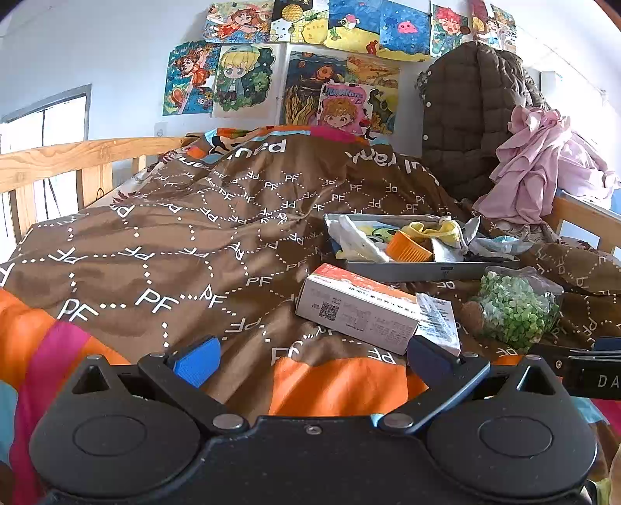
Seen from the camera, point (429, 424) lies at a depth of 5.9 cm.
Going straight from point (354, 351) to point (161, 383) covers 20.5 cm.
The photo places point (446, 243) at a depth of 43.9 cm.
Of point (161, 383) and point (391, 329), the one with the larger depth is point (391, 329).
